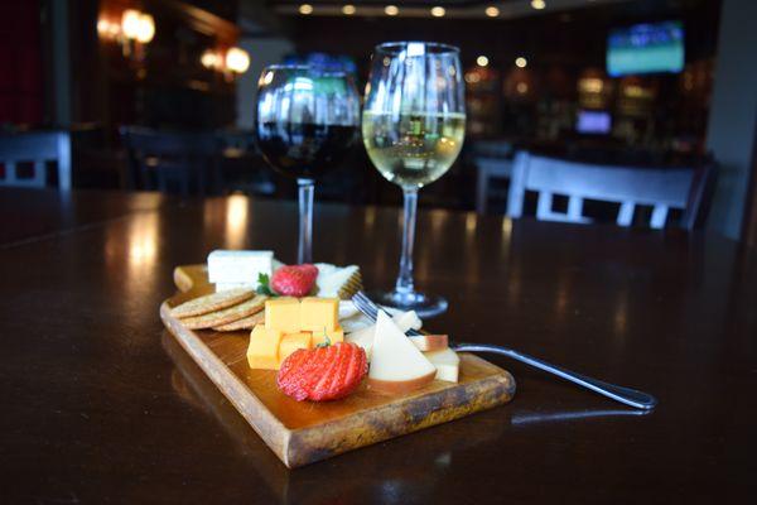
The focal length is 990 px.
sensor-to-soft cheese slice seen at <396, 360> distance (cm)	55.5
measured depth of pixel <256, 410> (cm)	52.1
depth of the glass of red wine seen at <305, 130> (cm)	82.0
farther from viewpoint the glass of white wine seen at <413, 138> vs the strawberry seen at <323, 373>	glass of white wine
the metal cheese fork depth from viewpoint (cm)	59.7
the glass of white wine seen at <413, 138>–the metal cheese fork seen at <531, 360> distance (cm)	24.7
